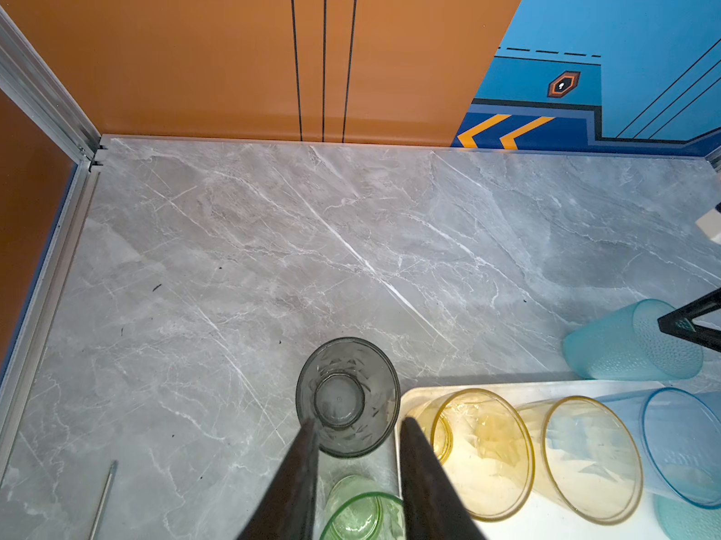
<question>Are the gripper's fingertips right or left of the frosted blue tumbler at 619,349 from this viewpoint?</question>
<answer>left</answer>
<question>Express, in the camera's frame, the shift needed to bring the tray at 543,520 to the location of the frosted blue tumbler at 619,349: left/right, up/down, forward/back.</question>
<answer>right by 7.6 centimetres / up by 18.2 centimetres / back by 1.1 centimetres</answer>
